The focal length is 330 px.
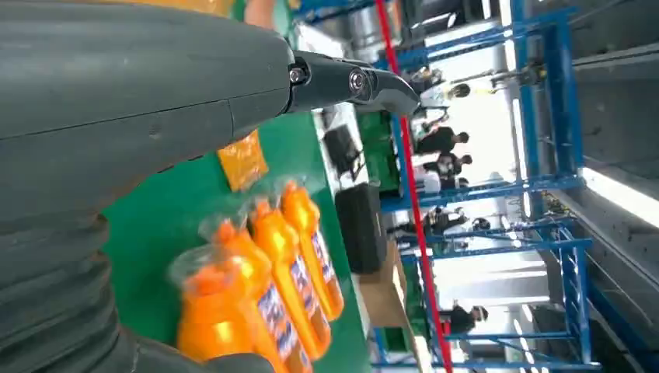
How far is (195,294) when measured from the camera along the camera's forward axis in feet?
1.051

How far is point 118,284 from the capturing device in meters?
0.292

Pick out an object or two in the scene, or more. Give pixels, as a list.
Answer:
- bottles (257,304)

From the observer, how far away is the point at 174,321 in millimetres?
347

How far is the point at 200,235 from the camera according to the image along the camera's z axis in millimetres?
404
